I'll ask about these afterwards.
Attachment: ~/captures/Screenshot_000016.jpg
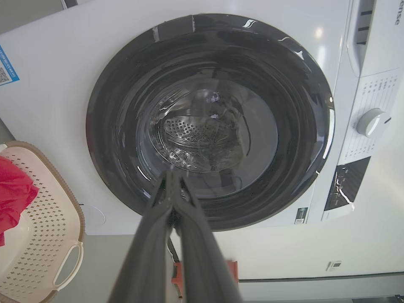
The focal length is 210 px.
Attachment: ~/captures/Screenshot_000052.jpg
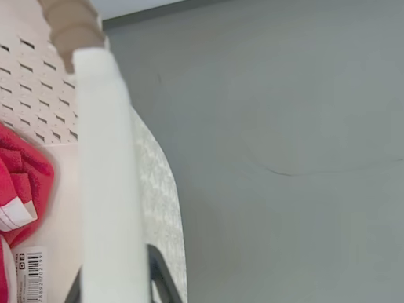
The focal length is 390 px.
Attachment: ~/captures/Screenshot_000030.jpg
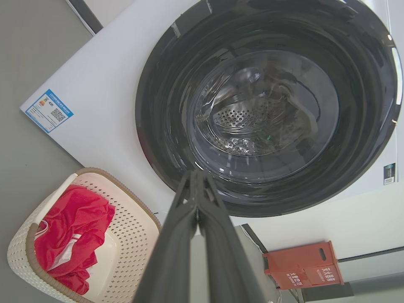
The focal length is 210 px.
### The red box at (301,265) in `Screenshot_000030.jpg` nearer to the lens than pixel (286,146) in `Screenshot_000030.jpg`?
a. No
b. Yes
a.

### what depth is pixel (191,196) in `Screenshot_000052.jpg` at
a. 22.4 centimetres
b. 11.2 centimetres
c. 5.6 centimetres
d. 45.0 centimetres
a.

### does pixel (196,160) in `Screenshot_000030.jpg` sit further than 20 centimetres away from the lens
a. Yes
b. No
a.

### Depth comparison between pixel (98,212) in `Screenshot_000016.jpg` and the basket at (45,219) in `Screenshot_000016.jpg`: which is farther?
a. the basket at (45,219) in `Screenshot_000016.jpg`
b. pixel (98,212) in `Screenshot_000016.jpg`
b.

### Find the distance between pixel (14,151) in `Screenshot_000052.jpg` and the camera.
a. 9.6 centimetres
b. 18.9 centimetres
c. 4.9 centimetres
b.

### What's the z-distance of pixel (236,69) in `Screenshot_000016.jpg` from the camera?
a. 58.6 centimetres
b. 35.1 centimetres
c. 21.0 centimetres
b.

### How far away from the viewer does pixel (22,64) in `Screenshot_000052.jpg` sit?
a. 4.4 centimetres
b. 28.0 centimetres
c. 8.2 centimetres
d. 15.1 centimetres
d.

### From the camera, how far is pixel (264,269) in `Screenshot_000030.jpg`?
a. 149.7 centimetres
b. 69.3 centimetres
a.

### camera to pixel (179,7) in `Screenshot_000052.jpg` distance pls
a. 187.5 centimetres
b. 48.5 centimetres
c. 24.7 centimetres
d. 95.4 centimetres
c.

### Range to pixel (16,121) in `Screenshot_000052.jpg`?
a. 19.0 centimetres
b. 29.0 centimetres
a.

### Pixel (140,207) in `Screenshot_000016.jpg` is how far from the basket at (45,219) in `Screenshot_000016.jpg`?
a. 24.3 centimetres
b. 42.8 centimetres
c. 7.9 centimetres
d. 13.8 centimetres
a.

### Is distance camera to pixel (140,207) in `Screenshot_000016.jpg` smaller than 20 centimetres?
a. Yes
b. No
b.

